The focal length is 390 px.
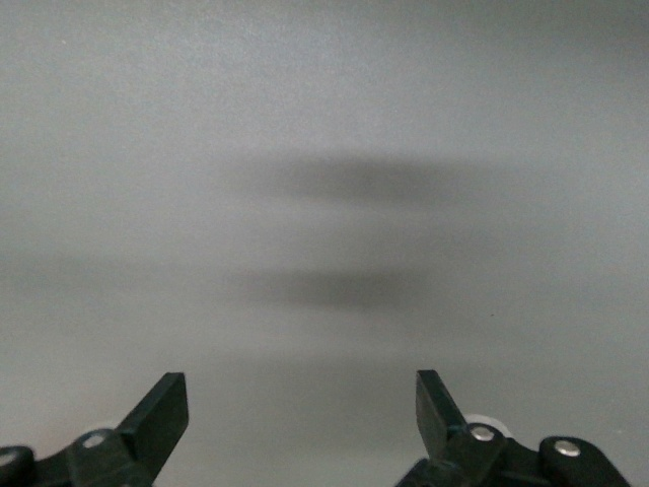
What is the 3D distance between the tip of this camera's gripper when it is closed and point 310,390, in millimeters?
216

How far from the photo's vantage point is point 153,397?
0.428 ft

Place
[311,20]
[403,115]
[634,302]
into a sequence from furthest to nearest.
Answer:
[634,302], [403,115], [311,20]

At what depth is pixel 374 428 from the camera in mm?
386

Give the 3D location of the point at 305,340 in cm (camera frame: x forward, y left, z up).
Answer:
(35.0, 1.9, -8.2)

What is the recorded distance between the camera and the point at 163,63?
0.27 metres

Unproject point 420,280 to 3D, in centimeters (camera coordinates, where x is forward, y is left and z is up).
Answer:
(33.1, -7.8, -2.8)

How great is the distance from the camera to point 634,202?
0.31 metres

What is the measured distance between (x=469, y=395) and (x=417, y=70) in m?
0.29

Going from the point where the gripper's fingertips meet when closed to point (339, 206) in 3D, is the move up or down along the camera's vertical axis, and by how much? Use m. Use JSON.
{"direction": "up", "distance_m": 0.095}

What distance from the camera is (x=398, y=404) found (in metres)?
0.38

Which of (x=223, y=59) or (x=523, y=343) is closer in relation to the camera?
(x=223, y=59)

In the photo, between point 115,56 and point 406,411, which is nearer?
point 115,56

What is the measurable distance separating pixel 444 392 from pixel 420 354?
23.6cm

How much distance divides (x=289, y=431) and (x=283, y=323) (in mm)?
123

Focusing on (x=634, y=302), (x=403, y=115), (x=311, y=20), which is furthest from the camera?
(x=634, y=302)

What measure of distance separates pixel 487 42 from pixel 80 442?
311 millimetres

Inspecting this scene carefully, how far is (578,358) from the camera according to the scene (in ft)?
1.19

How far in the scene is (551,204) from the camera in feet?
1.02

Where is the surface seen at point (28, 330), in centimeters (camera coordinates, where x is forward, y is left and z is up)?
(34.1, 26.2, -7.2)

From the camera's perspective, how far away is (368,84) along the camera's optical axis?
278 millimetres

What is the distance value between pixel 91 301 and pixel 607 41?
44.4cm

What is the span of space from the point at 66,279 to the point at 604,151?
1.451 feet

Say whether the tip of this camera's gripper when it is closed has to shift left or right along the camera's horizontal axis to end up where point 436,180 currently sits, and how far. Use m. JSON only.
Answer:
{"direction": "right", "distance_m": 0.094}

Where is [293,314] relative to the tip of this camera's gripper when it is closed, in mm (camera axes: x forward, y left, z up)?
(176, 19, 5)

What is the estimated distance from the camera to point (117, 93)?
277mm

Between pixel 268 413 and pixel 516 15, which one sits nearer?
pixel 516 15
